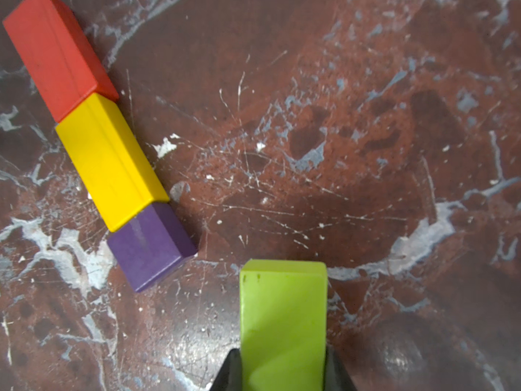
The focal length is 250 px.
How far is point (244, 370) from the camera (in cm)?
8.8
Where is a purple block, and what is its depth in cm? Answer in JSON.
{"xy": [150, 247], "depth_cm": 11.7}
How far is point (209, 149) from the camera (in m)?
0.127
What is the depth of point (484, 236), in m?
0.108
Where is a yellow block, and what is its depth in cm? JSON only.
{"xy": [108, 161], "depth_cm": 12.0}
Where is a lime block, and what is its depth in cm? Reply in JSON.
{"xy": [283, 320], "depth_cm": 8.5}
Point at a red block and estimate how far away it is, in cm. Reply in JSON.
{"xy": [59, 58], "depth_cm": 12.3}
